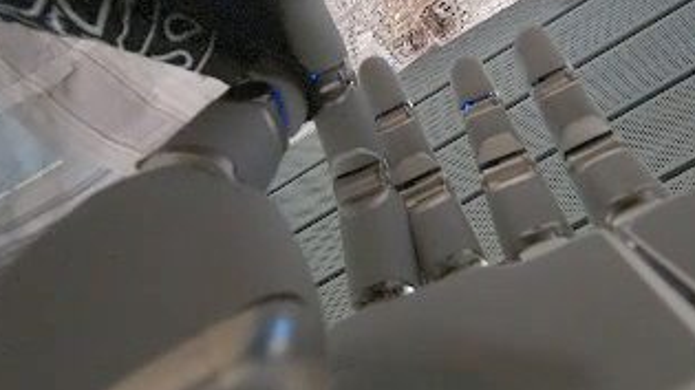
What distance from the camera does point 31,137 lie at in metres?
0.50

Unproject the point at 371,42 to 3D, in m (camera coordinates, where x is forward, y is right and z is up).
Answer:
(0.496, 0.027, 0.146)

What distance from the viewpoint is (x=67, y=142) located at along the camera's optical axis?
0.50 metres

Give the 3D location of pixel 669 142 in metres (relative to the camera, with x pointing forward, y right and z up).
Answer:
(1.066, 0.754, 0.114)

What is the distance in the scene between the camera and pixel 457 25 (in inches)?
20.34

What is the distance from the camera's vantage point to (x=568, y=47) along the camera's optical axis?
1.34 m

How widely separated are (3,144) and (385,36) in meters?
0.39

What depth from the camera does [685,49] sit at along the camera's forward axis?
1142 mm

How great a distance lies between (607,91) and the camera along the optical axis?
3.960 ft

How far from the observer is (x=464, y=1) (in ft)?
1.61

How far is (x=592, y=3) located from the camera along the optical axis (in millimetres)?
1361

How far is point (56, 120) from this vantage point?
48.4cm

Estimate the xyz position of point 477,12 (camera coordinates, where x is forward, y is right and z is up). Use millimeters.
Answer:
(504, 142, 183)
